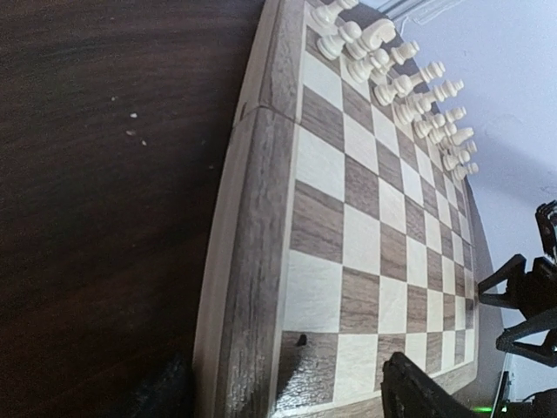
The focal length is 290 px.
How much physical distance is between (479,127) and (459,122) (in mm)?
39

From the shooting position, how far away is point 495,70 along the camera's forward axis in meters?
0.371

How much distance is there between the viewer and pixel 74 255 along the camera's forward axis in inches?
3.09

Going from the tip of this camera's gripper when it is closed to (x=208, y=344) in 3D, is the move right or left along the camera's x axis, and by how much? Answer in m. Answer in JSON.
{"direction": "left", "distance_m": 0.026}

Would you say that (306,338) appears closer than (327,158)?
Yes

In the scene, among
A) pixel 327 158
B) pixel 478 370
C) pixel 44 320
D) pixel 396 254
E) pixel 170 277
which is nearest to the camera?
pixel 44 320

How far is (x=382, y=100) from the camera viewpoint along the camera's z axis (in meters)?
0.197

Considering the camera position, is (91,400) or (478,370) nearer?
(91,400)

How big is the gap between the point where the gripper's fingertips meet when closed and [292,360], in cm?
0.4

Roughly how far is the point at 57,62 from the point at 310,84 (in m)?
0.121

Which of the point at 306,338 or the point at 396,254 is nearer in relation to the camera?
the point at 306,338

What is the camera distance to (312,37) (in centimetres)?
16.0

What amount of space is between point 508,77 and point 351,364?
521 millimetres

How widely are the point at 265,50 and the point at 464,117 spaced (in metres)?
0.461

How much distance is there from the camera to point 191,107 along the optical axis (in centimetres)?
12.1

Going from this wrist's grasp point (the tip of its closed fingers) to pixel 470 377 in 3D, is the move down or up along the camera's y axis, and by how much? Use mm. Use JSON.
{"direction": "down", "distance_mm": 111}

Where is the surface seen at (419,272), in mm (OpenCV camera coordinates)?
(88, 36, 177)

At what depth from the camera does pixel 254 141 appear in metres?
0.108

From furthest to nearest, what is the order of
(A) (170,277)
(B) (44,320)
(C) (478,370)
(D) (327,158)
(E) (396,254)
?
1. (C) (478,370)
2. (E) (396,254)
3. (D) (327,158)
4. (A) (170,277)
5. (B) (44,320)

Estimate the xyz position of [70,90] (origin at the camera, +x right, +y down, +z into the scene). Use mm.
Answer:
(-83, -49, 85)

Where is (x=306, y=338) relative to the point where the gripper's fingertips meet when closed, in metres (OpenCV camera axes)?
(0.007, -0.008, 0.011)

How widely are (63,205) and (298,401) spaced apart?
107 mm

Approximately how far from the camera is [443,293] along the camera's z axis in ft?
0.658

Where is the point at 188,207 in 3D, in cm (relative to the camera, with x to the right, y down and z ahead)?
(-3.8, -0.4, 11.0)

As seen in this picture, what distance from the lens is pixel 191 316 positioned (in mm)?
101

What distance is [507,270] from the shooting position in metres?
0.258

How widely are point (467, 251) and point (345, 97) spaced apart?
0.214m
